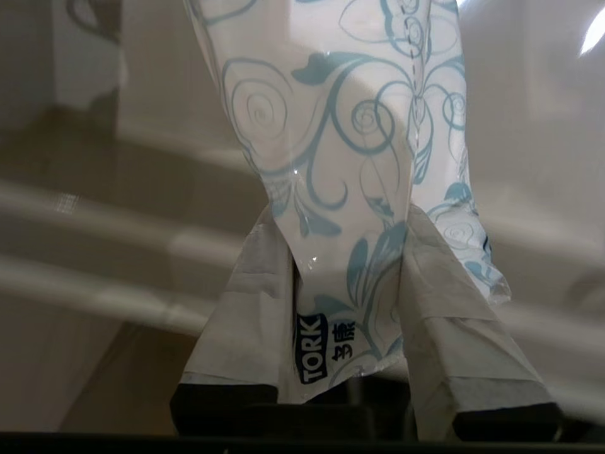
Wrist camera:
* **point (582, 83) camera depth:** 38.6 centimeters
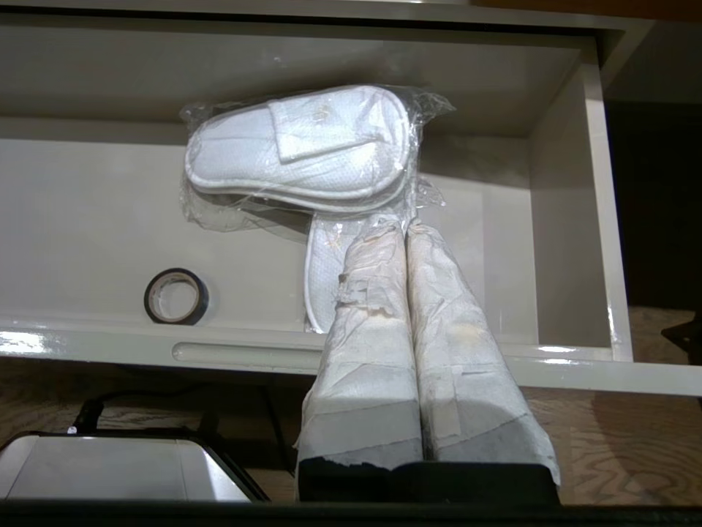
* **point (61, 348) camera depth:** 34.0 centimeters
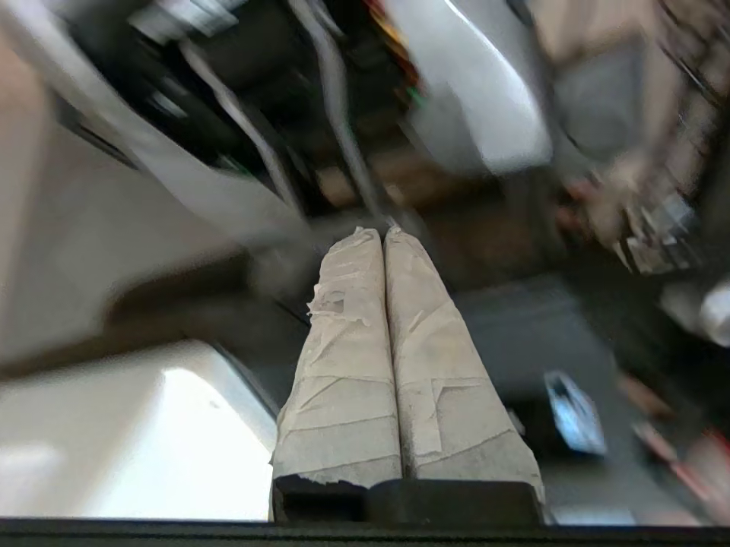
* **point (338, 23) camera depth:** 52.9 centimeters
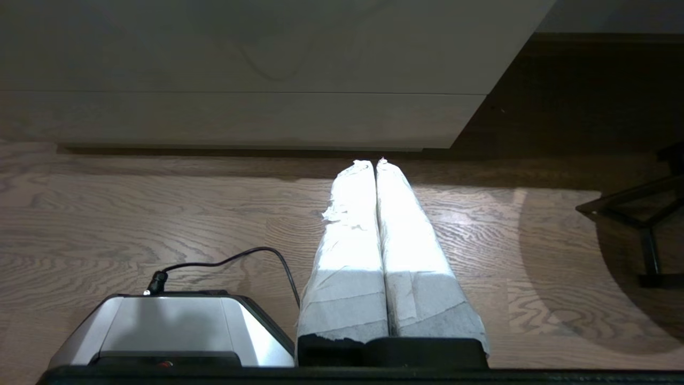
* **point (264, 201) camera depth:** 88.9 centimeters
